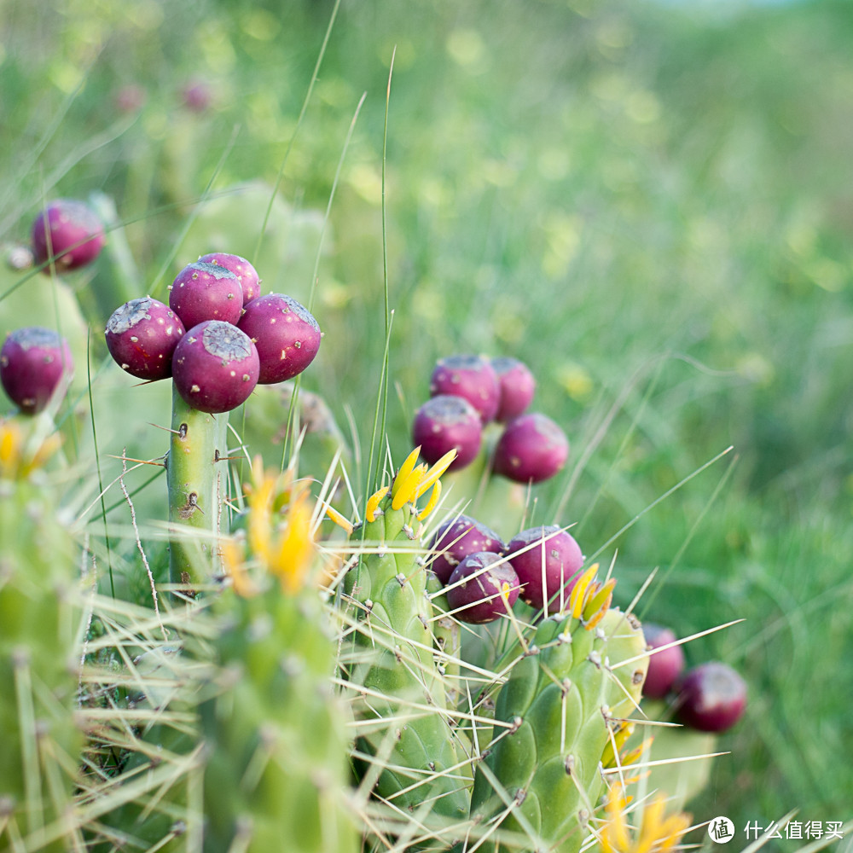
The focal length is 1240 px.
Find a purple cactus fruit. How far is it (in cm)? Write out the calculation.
Position in the image: (215, 367)
Endpoints: (212, 413), (218, 320)
Apparent span = √((218 − 212)² + (413 − 320)²) = 93 px
True span ≈ 3.8 cm
Depth = focal length × true span ÷ apparent span = 1240 × 3.8 ÷ 93 = 50.7 cm
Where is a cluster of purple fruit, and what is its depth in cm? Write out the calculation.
Position in the image: (215, 334)
Endpoints: (106, 334), (321, 333)
Apparent span = √((321 − 106)² + (334 − 333)²) = 215 px
True span ≈ 9.1 cm
Depth = focal length × true span ÷ apparent span = 1240 × 9.1 ÷ 215 = 52.5 cm
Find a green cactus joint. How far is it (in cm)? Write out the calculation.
Position in the image: (403, 657)
Endpoints: (408, 457), (415, 810)
Apparent span = √((415 − 408)² + (810 − 457)²) = 353 px
True span ≈ 15.2 cm
Depth = focal length × true span ÷ apparent span = 1240 × 15.2 ÷ 353 = 53.4 cm
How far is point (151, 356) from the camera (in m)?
0.522
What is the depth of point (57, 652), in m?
0.431
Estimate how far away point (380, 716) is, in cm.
52.6
